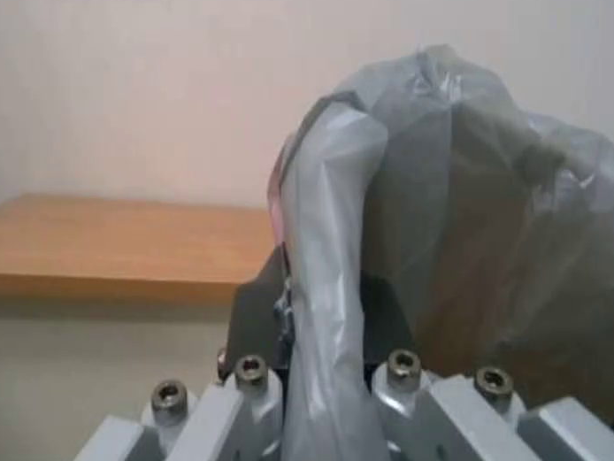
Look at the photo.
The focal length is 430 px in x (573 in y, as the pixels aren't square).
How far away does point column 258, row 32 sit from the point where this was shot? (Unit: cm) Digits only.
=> 65.6
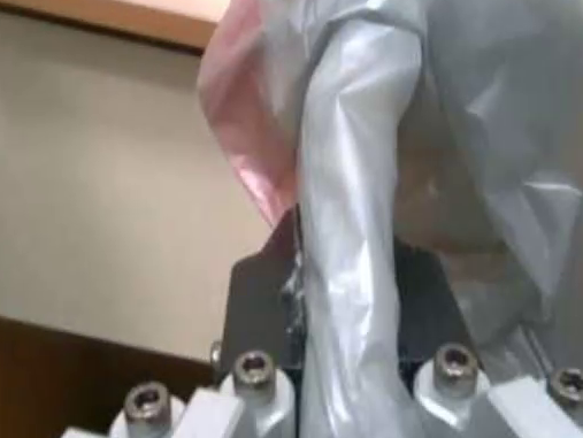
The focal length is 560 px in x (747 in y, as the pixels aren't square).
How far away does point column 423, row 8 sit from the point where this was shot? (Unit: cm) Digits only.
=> 12.7
